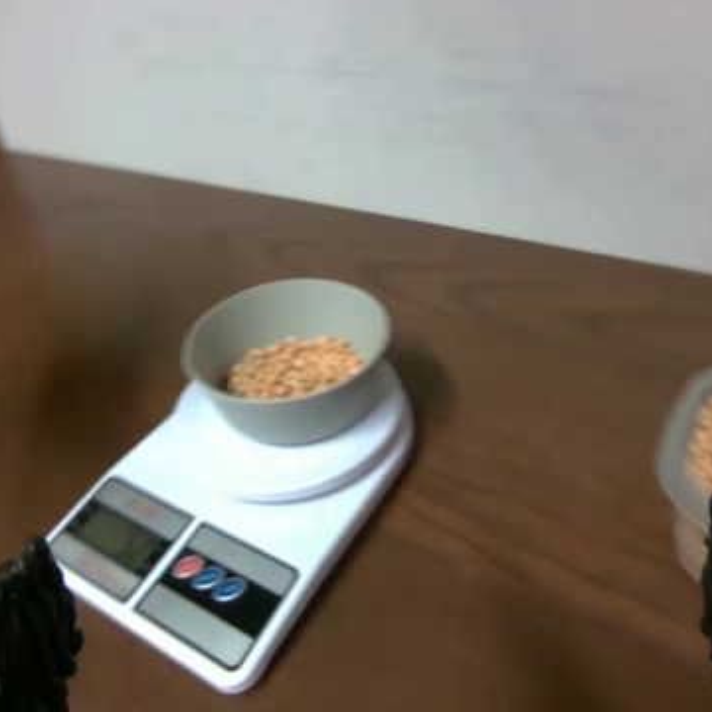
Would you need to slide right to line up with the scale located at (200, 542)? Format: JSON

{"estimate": false}

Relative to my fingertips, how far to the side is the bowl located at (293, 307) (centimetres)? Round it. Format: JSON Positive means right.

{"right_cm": -5}

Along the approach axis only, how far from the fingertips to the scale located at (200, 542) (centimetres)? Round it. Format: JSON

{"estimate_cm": 20}

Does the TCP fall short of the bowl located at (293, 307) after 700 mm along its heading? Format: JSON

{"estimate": false}

